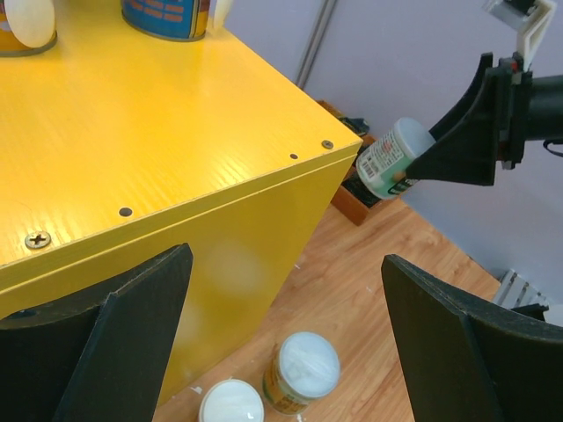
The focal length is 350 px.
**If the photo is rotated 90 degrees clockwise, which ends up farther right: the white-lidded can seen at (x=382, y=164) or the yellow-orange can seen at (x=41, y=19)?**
The yellow-orange can

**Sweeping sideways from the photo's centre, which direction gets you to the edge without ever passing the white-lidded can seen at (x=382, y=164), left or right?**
Left

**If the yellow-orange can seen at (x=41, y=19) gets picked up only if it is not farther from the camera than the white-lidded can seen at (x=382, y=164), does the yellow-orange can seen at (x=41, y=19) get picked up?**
Yes

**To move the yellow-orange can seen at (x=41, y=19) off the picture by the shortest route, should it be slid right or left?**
Left

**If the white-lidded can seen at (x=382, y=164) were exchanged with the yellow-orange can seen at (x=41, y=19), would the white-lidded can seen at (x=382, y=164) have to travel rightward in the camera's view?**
No

